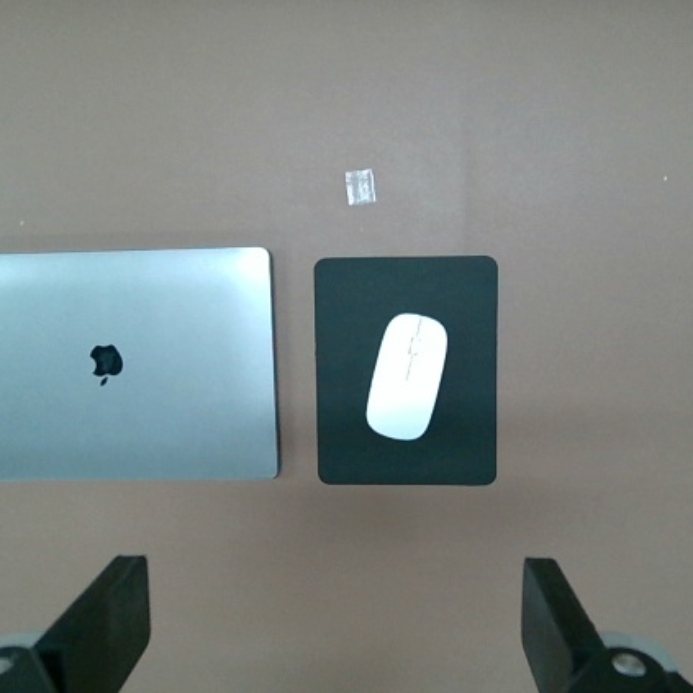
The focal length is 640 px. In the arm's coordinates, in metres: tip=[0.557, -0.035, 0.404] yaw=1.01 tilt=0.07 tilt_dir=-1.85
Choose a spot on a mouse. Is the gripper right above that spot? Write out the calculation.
Mouse: at (410, 362)
Spot straight below the gripper: (397, 355)
Offset right in the image ≈ 0.011 m
Offset up in the image ≈ -0.007 m
Image right, in the arm's axes = (cos(yaw), sin(yaw)) = (cos(1.01), sin(1.01)) = (0.532, 0.847)
Image up, in the arm's axes = (-sin(yaw), cos(yaw)) = (-0.847, 0.532)
Move = offset right × image right + offset up × image up = 0.011 × (0.532, 0.847) + (-0.007) × (-0.847, 0.532) = (0.012, 0.006) m
Target = tip + move = (0.557, -0.035) + (0.012, 0.006) = (0.569, -0.029) m
Length of the move = √(0.012² + 0.006²) = 0.013 m
Lined up (within 0.02 m)? 0.013 < 0.02, so yes
